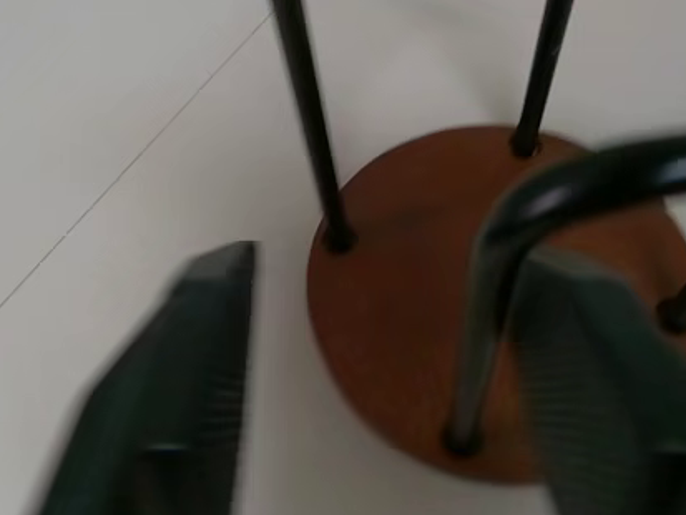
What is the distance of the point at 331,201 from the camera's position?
0.175 m

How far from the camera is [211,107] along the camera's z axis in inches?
9.62

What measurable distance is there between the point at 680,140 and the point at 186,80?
21.6 centimetres

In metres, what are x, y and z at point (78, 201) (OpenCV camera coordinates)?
(-0.097, -0.021, 0.235)

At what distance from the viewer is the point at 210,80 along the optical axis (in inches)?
9.85

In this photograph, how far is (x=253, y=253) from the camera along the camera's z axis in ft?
0.314

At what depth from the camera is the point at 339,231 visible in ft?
0.614

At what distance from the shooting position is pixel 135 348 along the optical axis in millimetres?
74

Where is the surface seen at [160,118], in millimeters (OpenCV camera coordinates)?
(-70, -54, 246)

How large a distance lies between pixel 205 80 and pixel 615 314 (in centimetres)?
20.9

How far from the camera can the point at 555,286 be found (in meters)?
0.083

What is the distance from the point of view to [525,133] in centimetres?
20.0

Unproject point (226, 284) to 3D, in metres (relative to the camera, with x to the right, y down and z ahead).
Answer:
(-0.015, 0.003, 0.083)

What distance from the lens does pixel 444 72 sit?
234mm
